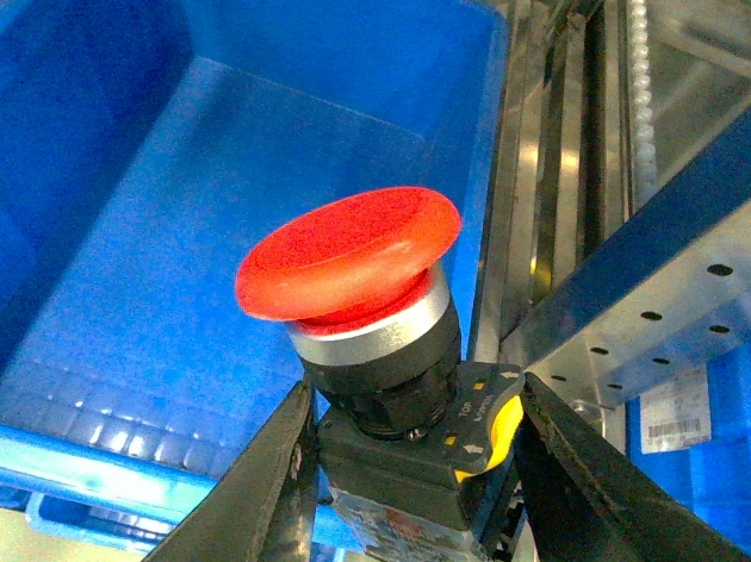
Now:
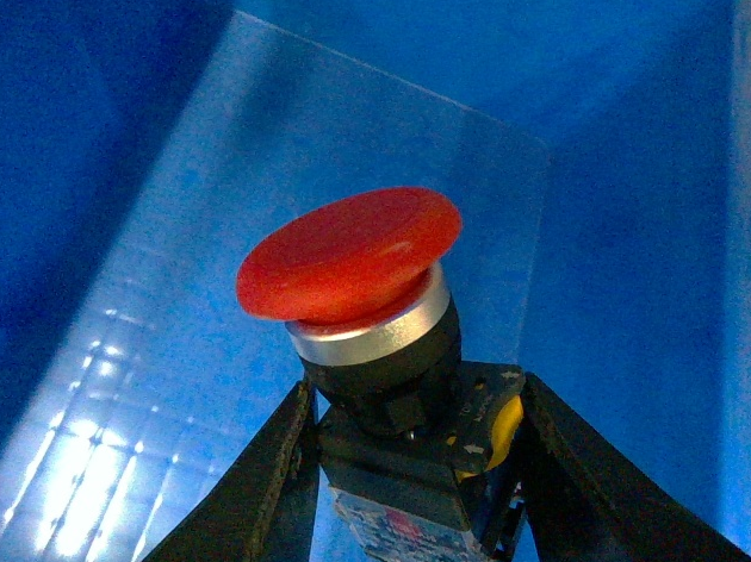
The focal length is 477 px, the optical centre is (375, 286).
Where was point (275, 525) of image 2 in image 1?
on the gripper
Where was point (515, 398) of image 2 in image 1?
on the gripper
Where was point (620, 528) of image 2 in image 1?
on the gripper
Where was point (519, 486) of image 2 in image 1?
on the gripper
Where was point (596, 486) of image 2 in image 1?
on the gripper
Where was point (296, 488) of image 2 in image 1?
on the gripper
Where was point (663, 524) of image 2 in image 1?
on the gripper
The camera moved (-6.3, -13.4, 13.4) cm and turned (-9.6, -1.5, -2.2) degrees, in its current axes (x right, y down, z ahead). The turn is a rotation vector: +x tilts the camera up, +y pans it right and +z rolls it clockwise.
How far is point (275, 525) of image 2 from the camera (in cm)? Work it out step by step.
In image 1: it moves with the camera, so can't triangulate
Depth ≈ 6.7 cm
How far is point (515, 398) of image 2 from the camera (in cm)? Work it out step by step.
In image 1: it moves with the camera, so can't triangulate
Depth ≈ 8.3 cm
